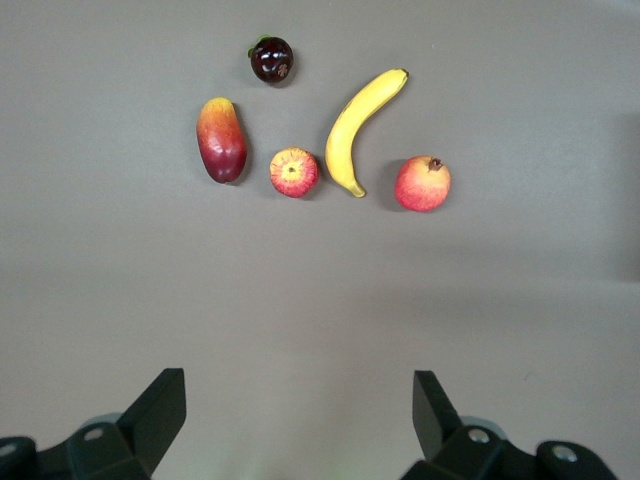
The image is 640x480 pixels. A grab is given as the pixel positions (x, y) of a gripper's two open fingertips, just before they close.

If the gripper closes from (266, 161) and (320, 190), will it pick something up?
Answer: Yes

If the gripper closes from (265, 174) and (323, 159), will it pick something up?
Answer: Yes

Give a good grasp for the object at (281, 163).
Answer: [[286, 202], [304, 143]]

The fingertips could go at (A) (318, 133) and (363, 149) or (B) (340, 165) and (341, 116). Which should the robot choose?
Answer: A

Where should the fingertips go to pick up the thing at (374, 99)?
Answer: [[330, 118], [367, 131]]

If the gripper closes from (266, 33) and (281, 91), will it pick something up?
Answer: Yes

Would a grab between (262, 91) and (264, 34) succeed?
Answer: Yes

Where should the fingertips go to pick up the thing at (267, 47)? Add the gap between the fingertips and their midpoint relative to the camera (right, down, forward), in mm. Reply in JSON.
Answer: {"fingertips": [[249, 76], [298, 48]], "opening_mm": 82, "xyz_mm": [-71, -262, 558]}

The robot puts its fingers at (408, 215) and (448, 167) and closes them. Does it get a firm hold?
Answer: Yes

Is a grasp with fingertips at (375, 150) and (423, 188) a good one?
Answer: No

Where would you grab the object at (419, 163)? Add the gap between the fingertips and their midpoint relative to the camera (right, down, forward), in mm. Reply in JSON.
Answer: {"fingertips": [[421, 151], [421, 215]], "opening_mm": 90, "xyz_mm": [140, -86, 552]}

